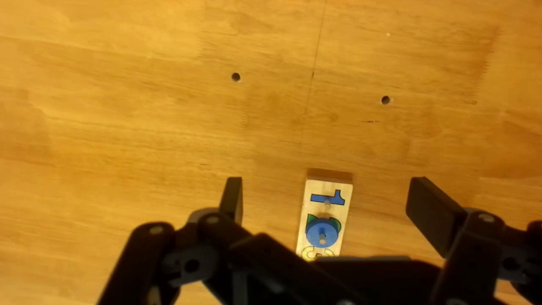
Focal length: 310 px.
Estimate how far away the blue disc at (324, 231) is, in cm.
38.5
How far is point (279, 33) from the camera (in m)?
0.320
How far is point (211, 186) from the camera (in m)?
0.384
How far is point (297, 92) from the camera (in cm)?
33.6
